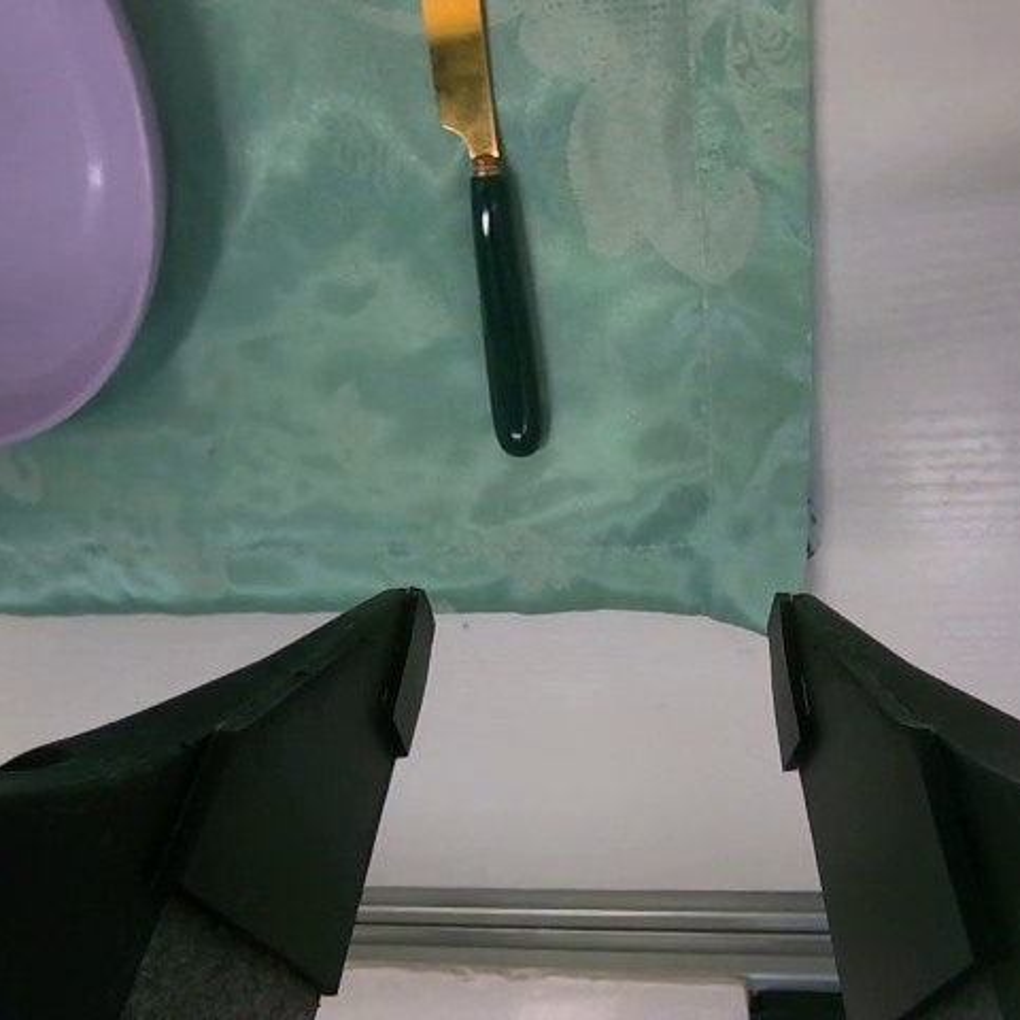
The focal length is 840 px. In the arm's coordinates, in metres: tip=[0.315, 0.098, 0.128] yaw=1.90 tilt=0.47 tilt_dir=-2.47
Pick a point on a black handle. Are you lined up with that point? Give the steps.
Black handle: at (508, 324)
Where the gripper would land: (673, 414)
Gap right in the picture: about -0.047 m
Gap up in the picture: about 0.026 m
Picture right, in the arm's axes = (cos(yaw), sin(yaw)) = (cos(1.90), sin(1.90)) = (-0.323, 0.946)
Picture up, in the arm's axes = (-sin(yaw), cos(yaw)) = (-0.946, -0.323)
Move = gap right * picture right + gap up * picture up = -0.047 * (-0.323, 0.946) + 0.026 * (-0.946, -0.323) = (-0.009, -0.053) m
Goal = tip + move = (0.315, 0.098) + (-0.009, -0.053) = (0.306, 0.045) m
Length of the move = sqrt((-0.009)^2 + (-0.053)^2) = 0.054 m
Lined up (within 0.02 m)? 0.054 >= 0.02, so no
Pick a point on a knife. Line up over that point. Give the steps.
Knife: at (494, 239)
Where the gripper would land: (673, 414)
Gap right in the picture: about -0.051 m
Gap up in the picture: about 0.049 m
Picture right, in the arm's axes = (cos(yaw), sin(yaw)) = (cos(1.90), sin(1.90)) = (-0.323, 0.946)
Picture up, in the arm's axes = (-sin(yaw), cos(yaw)) = (-0.946, -0.323)
Move = gap right * picture right + gap up * picture up = -0.051 * (-0.323, 0.946) + 0.049 * (-0.946, -0.323) = (-0.030, -0.064) m
Goal = tip + move = (0.315, 0.098) + (-0.030, -0.064) = (0.285, 0.034) m
Length of the move = sqrt((-0.030)^2 + (-0.064)^2) = 0.071 m
Lined up before the move (within 0.02 m)? 0.071 >= 0.02, so no
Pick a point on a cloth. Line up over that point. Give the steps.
Cloth: at (285, 451)
Where the gripper would land: (673, 414)
Gap right in the picture: about -0.127 m
Gap up in the picture: about -0.020 m
Picture right, in the arm's axes = (cos(yaw), sin(yaw)) = (cos(1.90), sin(1.90)) = (-0.323, 0.946)
Picture up, in the arm's axes = (-sin(yaw), cos(yaw)) = (-0.946, -0.323)
Move = gap right * picture right + gap up * picture up = -0.127 * (-0.323, 0.946) + (-0.020) * (-0.946, -0.323) = (0.060, -0.114) m
Goal = tip + move = (0.315, 0.098) + (0.060, -0.114) = (0.375, -0.016) m
Length of the move = sqrt(0.060^2 + (-0.114)^2) = 0.129 m
Lined up before the move (within 0.02 m)? 0.129 >= 0.02, so no
